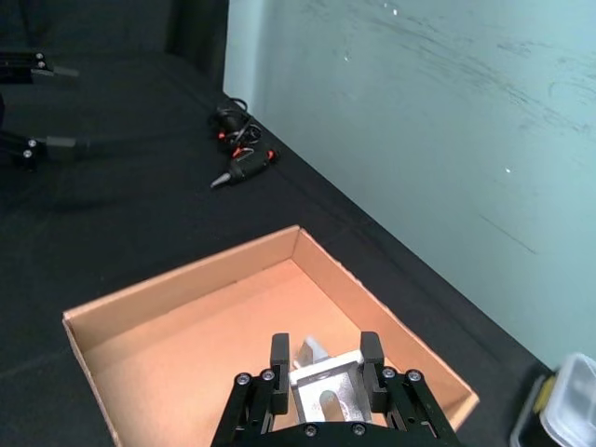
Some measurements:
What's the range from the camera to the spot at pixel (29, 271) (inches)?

11.5 inches

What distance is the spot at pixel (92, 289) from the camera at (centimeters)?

29.4 centimeters

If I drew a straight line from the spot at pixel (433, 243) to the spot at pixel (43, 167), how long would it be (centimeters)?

64.4 centimeters

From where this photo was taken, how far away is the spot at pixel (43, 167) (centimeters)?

39.4 centimeters

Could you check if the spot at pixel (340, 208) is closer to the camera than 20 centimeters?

no

